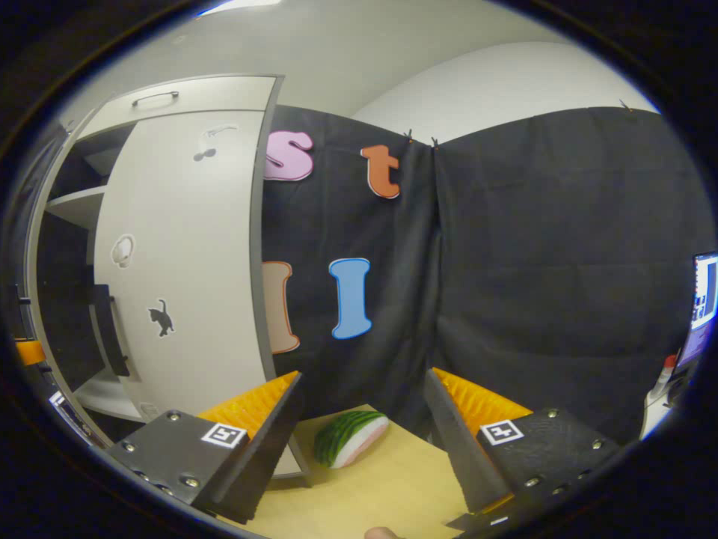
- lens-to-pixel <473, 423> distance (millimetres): 75
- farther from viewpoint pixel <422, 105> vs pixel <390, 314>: pixel <422, 105>
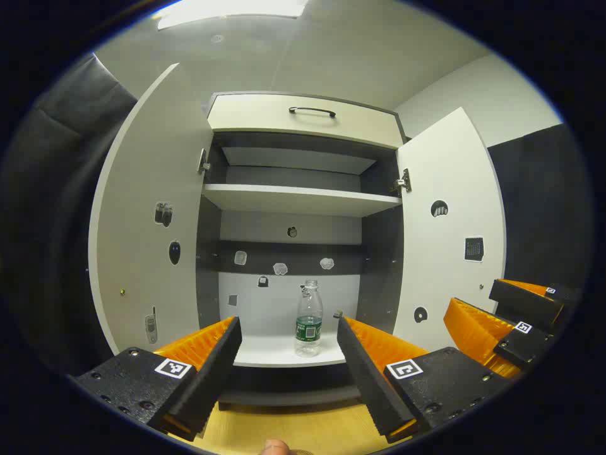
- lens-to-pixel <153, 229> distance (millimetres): 200
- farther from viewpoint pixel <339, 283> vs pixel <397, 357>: pixel <339, 283>
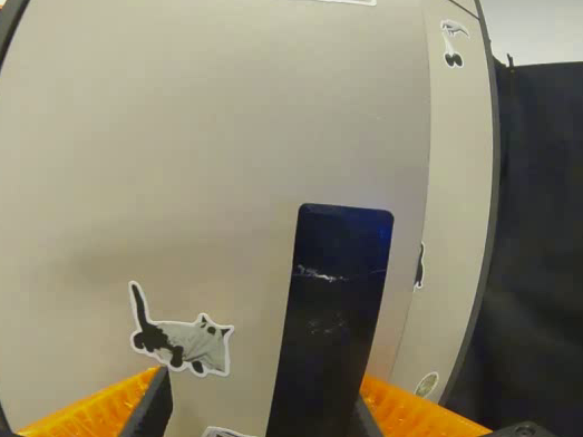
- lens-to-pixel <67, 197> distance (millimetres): 145
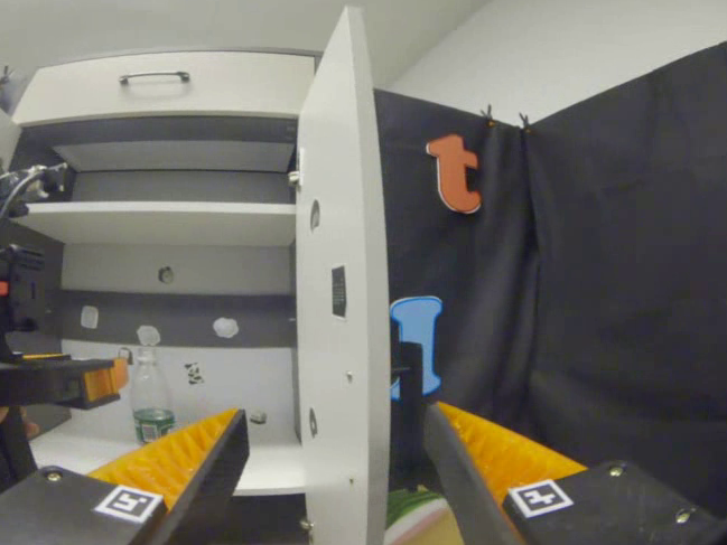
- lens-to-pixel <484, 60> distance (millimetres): 1485
